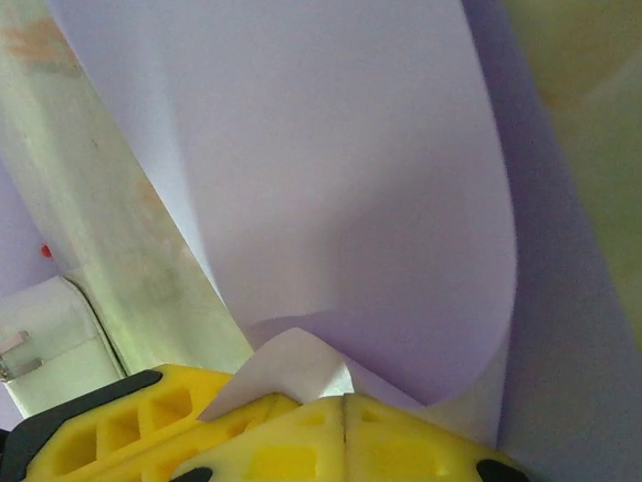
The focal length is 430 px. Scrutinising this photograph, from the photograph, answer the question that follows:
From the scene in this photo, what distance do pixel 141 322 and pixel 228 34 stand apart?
0.727ft

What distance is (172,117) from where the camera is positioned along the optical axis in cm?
10.3

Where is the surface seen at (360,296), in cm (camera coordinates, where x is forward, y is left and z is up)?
(7.5, -0.7, -1.0)

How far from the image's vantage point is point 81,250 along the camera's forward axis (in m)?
0.33

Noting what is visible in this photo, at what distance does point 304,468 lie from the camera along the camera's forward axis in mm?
71

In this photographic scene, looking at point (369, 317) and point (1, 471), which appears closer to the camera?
point (369, 317)

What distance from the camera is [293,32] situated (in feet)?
0.20

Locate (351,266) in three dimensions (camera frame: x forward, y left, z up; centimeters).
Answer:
(7.4, -0.5, -0.4)

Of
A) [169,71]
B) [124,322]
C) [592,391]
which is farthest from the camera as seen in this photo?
[124,322]

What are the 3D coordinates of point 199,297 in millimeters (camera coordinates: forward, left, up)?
(149, 42, -20)

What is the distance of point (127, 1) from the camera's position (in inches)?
3.79

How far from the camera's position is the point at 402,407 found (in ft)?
0.26

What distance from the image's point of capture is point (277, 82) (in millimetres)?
68

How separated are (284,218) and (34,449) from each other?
88 millimetres

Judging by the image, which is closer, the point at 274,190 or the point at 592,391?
the point at 592,391

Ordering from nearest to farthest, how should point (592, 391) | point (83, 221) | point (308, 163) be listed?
point (592, 391)
point (308, 163)
point (83, 221)

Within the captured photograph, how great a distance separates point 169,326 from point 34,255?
54.9cm

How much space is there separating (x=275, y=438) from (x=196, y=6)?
76 millimetres

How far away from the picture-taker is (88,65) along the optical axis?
134 millimetres

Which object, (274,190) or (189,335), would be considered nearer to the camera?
(274,190)

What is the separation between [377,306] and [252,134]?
39 millimetres

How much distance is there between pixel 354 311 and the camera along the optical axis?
0.258 feet

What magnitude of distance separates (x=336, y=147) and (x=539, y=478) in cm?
5.7
